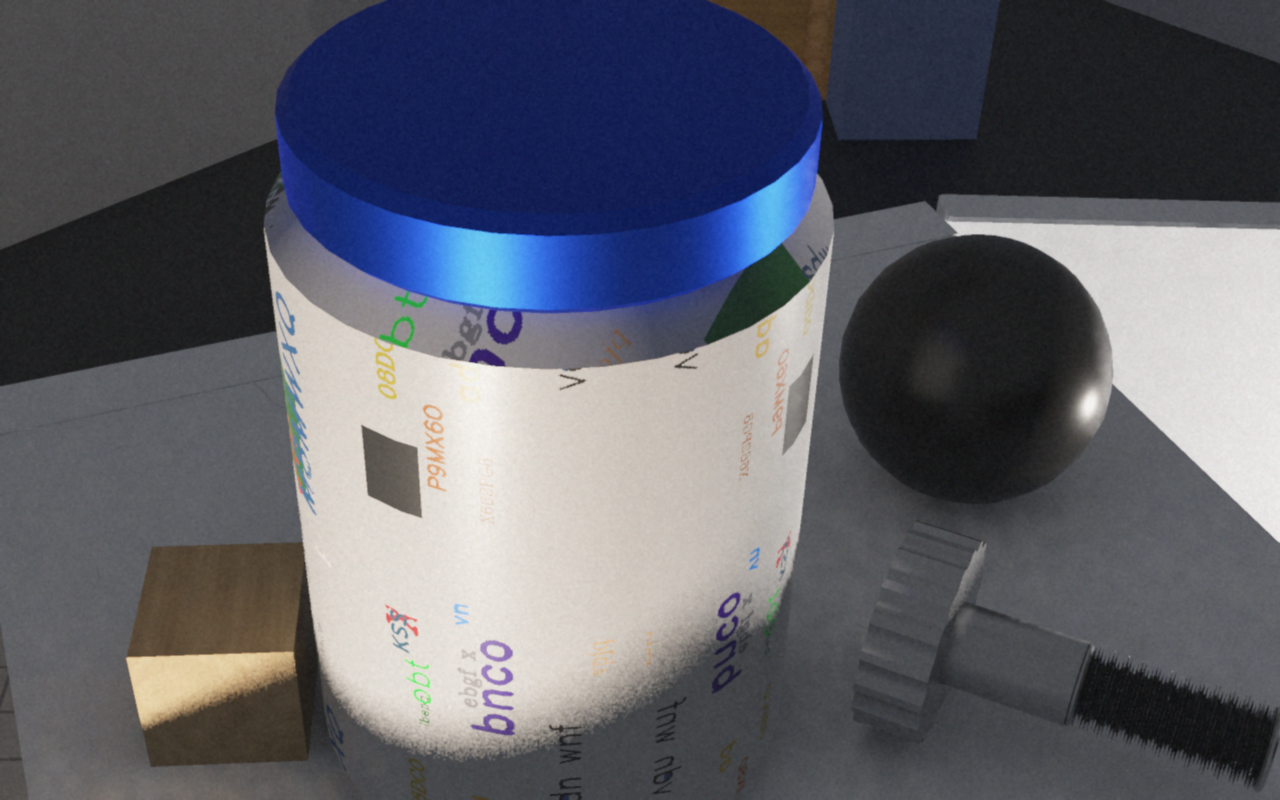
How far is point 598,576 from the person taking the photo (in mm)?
239

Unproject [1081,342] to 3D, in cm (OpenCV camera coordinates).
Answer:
(8.8, -1.1, 33.3)

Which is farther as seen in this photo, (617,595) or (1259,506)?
(1259,506)

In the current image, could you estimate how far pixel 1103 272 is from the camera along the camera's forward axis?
470 millimetres

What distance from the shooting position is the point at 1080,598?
34.1 cm

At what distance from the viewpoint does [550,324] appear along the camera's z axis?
217mm

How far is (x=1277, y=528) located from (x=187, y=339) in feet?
8.061

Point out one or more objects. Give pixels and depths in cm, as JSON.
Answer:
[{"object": "bolt", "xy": [1030, 668], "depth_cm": 29.2}, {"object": "cube", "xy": [225, 654], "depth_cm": 28.4}]

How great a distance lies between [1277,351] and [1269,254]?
35 mm

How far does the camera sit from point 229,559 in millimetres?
303

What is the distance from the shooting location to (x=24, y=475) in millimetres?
363

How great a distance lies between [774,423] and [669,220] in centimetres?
4.3

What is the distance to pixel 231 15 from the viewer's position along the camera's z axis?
3.129 m

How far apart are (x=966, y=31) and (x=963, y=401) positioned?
10.101 feet

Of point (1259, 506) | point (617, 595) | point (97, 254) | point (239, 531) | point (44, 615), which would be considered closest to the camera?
point (617, 595)

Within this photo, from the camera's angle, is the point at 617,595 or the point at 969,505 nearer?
the point at 617,595

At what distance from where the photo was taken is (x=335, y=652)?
0.273 metres

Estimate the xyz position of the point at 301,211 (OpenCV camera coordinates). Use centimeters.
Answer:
(-4.6, -2.5, 22.7)
